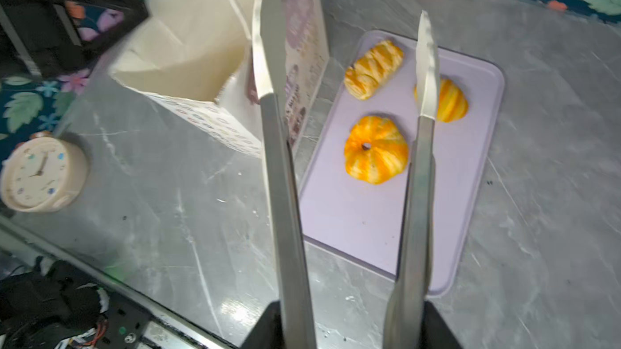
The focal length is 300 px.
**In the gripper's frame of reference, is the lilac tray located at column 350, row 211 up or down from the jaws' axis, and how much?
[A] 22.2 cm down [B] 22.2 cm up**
A

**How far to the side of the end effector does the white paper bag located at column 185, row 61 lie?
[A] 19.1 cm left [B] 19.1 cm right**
A

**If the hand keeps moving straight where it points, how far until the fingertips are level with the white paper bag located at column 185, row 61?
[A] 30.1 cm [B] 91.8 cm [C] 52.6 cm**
A

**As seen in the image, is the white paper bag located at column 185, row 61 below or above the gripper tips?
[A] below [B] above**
B

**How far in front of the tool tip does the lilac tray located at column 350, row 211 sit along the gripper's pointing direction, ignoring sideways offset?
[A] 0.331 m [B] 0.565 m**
A

